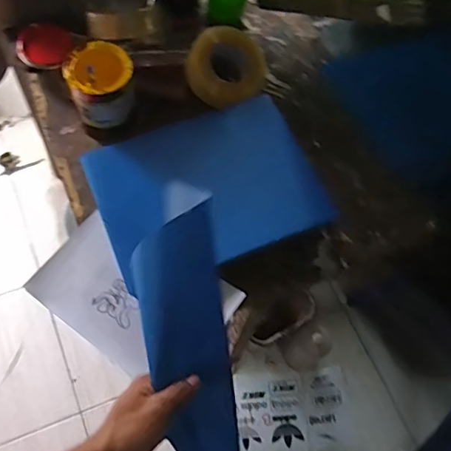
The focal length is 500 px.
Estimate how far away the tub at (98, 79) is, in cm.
87.1
